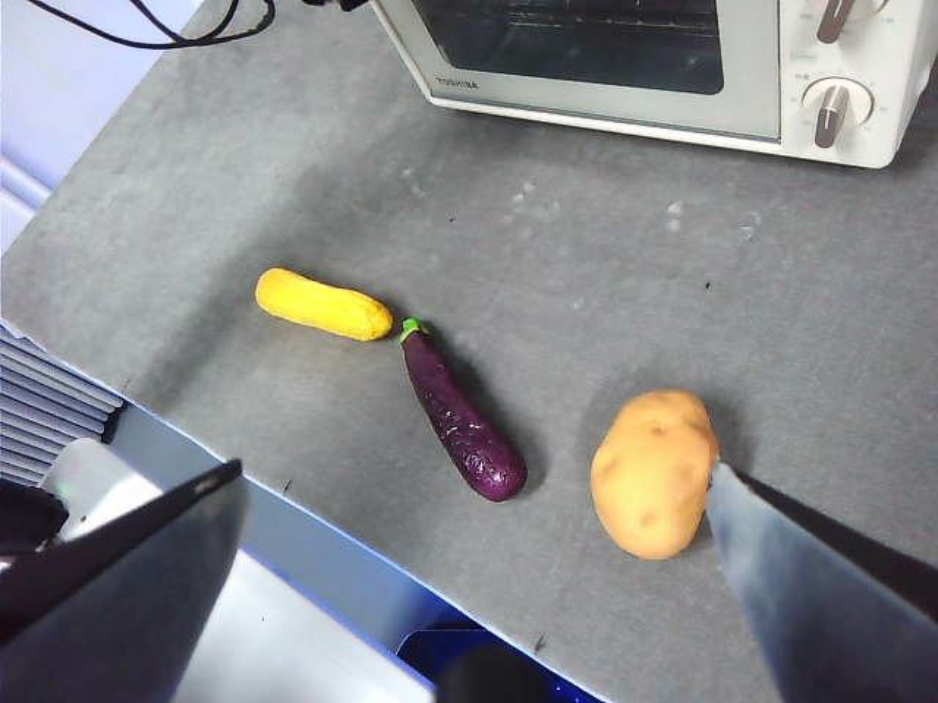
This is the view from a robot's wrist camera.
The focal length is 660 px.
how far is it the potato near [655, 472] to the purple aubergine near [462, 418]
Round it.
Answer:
5 inches.
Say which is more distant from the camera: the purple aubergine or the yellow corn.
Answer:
The yellow corn.
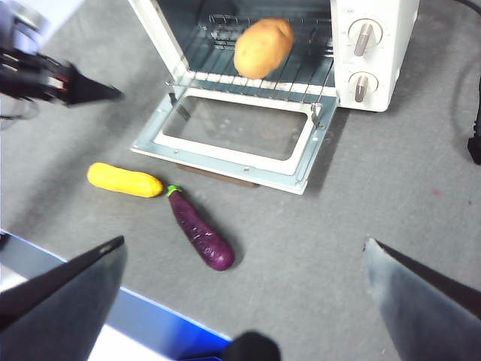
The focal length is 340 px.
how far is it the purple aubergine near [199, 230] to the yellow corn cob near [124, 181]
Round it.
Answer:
6 inches.
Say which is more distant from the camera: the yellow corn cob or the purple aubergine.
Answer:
The yellow corn cob.
